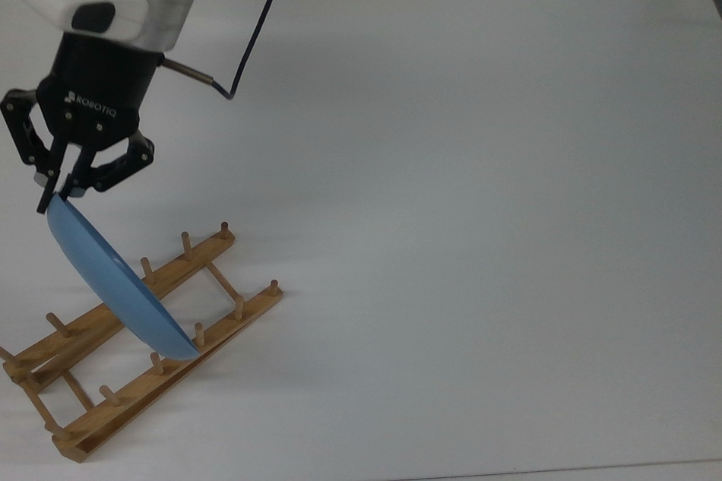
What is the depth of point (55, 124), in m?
0.548
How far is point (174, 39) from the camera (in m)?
0.516
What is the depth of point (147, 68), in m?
0.519
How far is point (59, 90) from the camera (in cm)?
53.5
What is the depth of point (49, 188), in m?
0.575
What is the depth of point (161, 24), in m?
0.493
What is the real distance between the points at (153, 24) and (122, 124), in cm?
9.8
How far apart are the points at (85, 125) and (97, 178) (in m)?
0.048
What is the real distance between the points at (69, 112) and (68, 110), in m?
0.002
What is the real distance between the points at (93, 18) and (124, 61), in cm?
5.0
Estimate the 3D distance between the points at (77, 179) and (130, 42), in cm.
13.4
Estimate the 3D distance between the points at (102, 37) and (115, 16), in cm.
5.5
